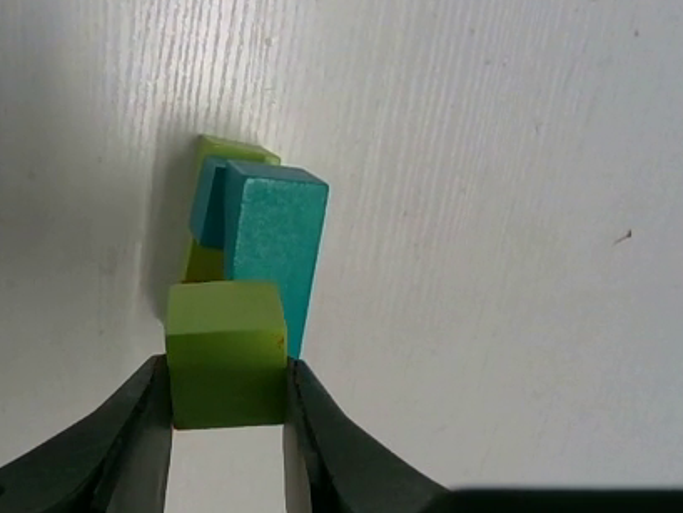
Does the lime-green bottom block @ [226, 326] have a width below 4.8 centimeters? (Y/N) Y.
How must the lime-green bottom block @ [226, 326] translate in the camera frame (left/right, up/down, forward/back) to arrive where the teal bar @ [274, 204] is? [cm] Right by 1.1 centimeters, up by 3.2 centimeters, forward by 3.6 centimeters.
